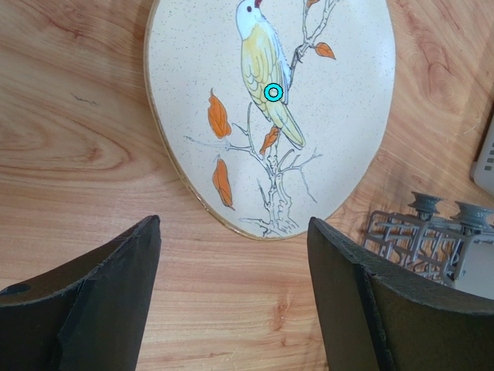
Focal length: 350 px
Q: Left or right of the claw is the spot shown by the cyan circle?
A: Right
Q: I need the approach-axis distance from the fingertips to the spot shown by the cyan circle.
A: 10.9 cm
